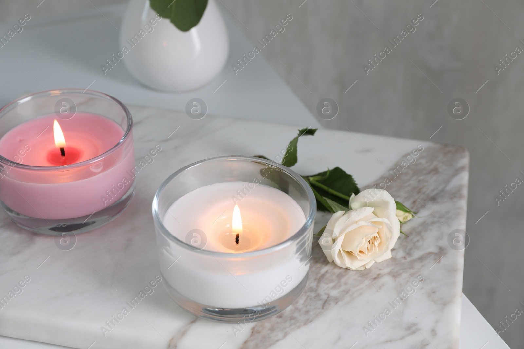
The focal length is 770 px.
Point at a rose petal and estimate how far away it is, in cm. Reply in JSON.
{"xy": [374, 200], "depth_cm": 47.1}
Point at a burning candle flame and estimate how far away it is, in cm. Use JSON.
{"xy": [237, 220], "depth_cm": 43.4}
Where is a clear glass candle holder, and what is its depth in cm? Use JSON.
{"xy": [228, 252], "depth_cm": 42.9}
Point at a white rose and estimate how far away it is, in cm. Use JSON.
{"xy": [363, 231], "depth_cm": 45.3}
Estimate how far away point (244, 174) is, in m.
0.468
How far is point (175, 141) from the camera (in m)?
0.575
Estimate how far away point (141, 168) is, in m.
0.549
